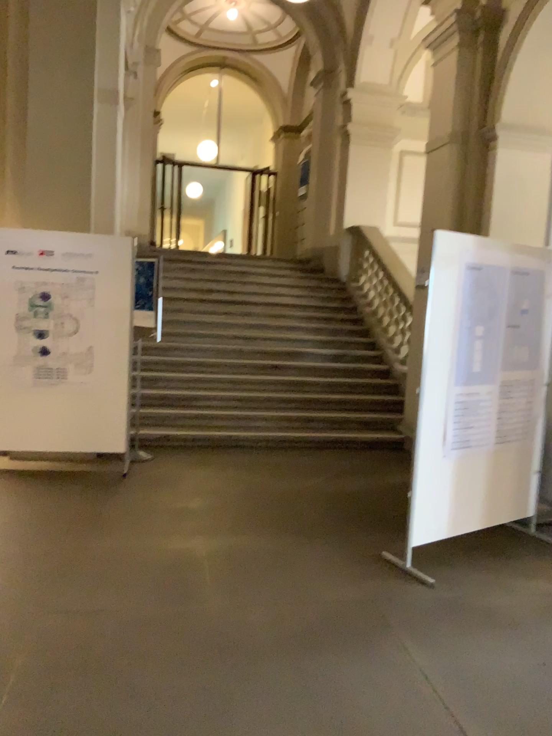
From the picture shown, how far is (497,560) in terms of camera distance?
374 centimetres

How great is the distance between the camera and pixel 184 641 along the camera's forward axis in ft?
8.77

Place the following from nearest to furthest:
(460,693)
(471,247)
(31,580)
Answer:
(460,693), (31,580), (471,247)

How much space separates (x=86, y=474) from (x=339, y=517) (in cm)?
209

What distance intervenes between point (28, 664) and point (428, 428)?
89.7 inches

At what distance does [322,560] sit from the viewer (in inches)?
141

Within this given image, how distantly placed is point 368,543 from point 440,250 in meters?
1.85

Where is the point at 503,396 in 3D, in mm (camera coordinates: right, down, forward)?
(1419, 194, 3873)

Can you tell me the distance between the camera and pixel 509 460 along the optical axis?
400 centimetres

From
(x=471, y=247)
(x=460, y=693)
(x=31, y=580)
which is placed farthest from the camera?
(x=471, y=247)

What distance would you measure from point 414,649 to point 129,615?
4.25 ft

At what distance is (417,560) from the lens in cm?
364

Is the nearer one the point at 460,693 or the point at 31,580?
the point at 460,693

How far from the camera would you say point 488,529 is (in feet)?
13.8

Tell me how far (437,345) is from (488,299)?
0.50m

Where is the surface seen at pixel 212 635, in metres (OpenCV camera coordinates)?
(-0.28, 1.19, 2.73)

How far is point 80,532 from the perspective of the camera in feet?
12.5

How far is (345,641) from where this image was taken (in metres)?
2.73

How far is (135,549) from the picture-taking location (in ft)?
11.8

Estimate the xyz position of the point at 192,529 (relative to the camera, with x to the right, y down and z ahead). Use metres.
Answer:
(-0.54, 1.05, 3.95)

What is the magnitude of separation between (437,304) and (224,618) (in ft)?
6.55
